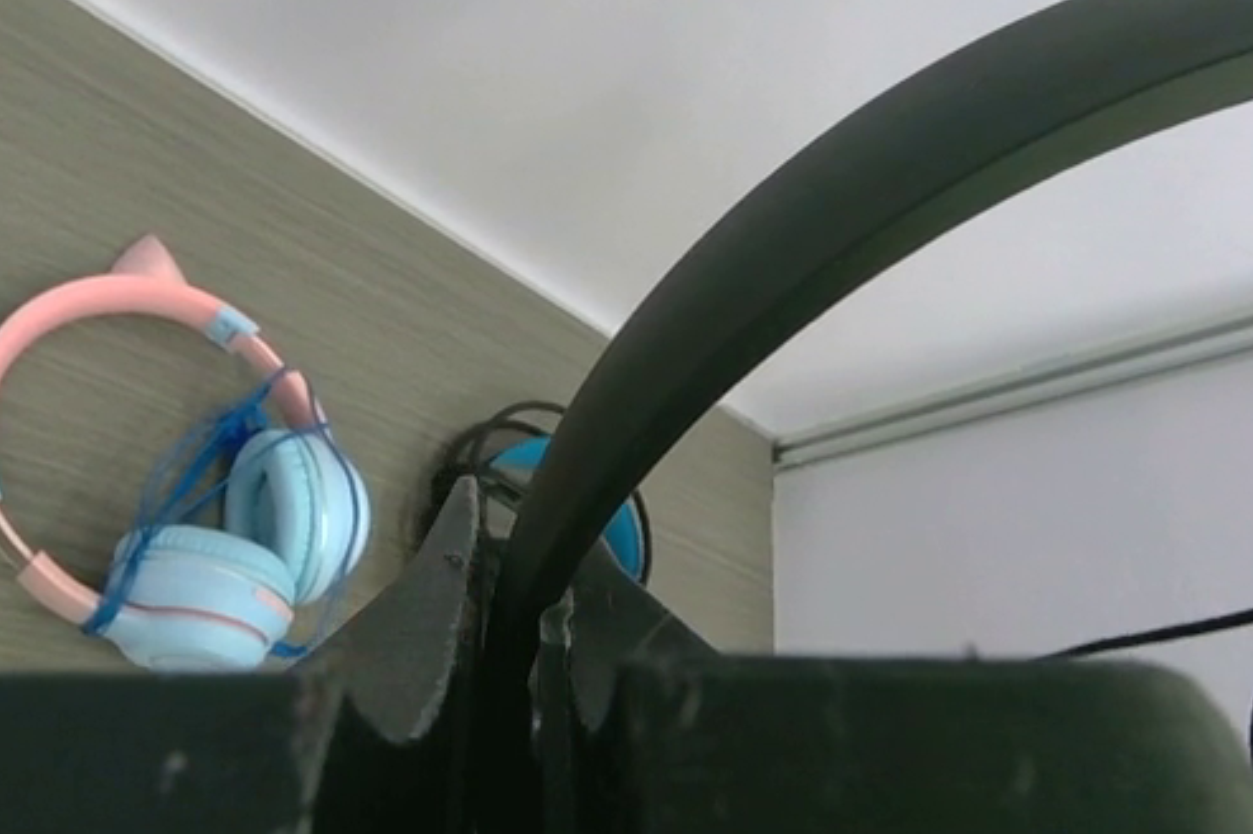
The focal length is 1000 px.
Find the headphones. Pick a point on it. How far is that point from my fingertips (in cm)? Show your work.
Where the fingertips would meet: pixel (520, 510), depth ≈ 14.9 cm
Headphones: pixel (204, 599), depth ≈ 44.2 cm
Ahead = object depth - fingertip depth = 44.2 - 14.9 = 29.3 cm
Right of the fingertips ≈ -14.8 cm
Down from the fingertips ≈ 7.6 cm
Total distance = √(ahead² + right² + down²) = √(29.3² + (-14.8)² + 7.6²) = 33.7 cm
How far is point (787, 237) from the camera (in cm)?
8.3
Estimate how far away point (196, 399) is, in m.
0.55
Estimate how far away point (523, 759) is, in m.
0.11
